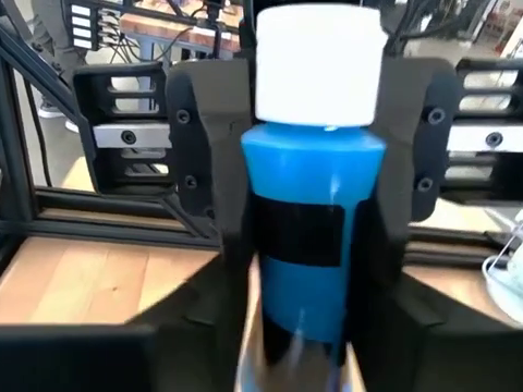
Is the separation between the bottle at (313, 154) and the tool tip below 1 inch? no
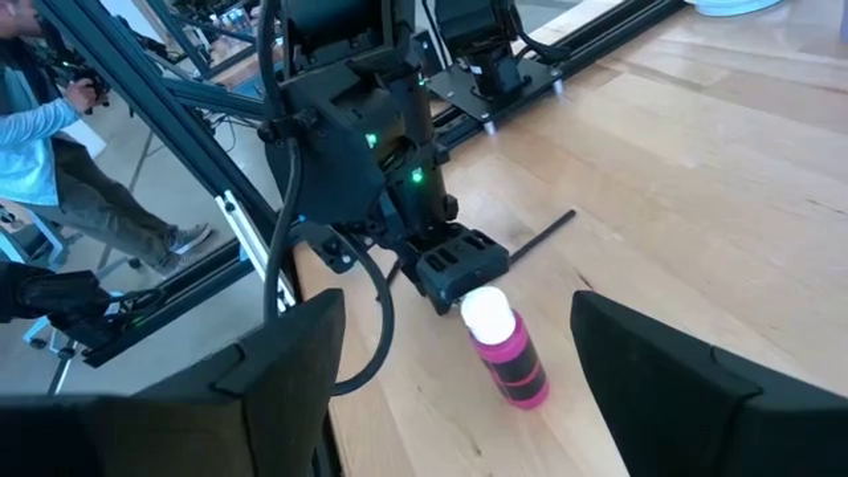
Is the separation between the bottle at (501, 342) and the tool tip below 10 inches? yes
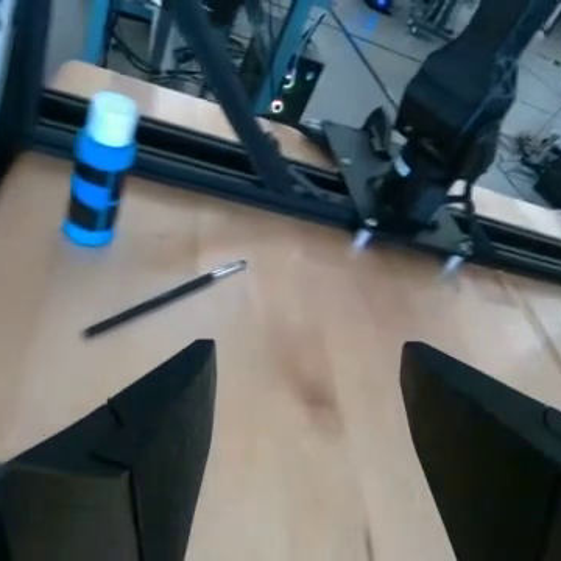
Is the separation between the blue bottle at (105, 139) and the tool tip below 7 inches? no
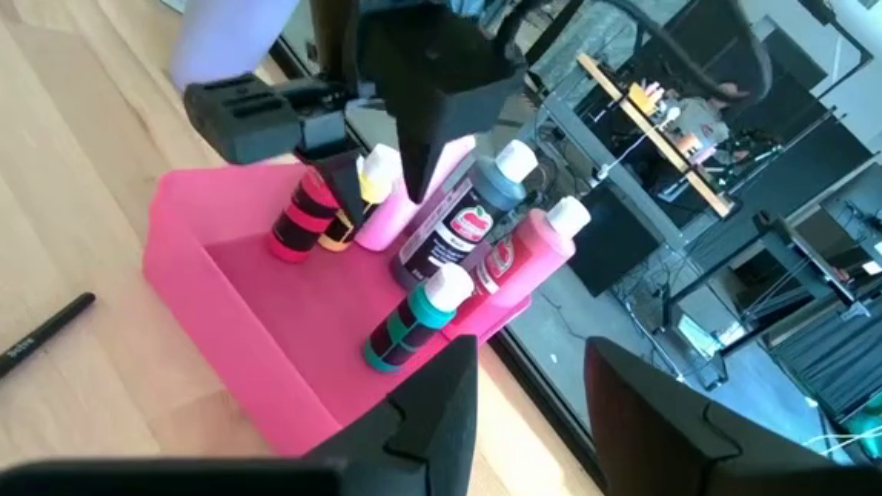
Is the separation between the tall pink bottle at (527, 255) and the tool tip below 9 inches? no
